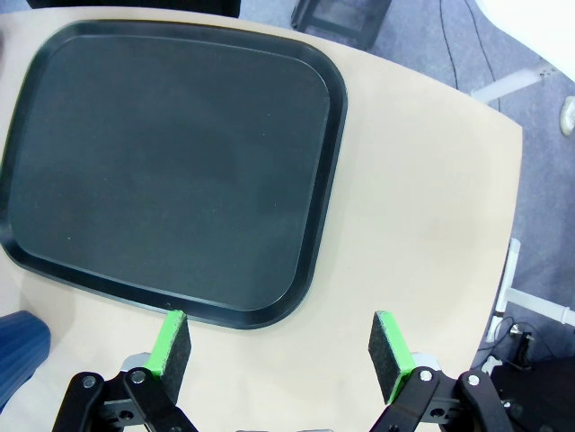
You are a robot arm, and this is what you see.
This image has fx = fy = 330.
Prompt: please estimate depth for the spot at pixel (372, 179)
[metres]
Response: 0.301 m

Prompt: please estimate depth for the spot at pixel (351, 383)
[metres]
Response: 0.311 m

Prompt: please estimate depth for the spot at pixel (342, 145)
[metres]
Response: 0.297 m

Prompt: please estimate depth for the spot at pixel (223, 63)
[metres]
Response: 0.278 m

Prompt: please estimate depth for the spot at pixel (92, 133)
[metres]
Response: 0.269 m

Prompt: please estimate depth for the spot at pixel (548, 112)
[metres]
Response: 1.250 m

